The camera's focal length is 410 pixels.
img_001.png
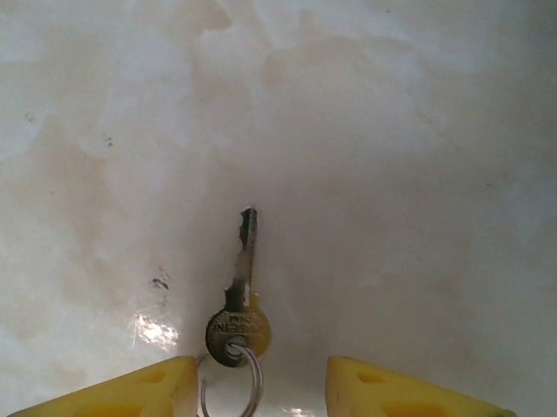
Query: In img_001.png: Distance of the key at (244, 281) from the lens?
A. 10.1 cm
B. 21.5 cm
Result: A.
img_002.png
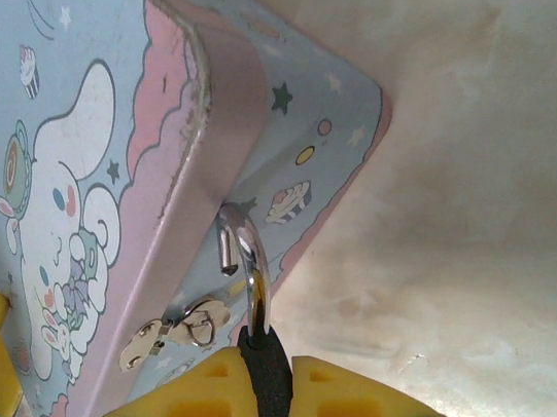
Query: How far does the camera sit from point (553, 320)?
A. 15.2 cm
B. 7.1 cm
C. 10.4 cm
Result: C.
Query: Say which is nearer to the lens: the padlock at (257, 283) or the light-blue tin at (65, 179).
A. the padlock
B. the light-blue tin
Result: A.
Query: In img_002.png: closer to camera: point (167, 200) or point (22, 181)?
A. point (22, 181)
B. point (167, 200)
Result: B.
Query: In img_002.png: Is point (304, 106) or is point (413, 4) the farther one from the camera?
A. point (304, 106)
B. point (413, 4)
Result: B.
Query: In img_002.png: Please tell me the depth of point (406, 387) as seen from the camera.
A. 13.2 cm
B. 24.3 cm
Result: A.
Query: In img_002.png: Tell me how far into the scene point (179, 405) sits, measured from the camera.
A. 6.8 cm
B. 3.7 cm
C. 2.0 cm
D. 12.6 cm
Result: A.
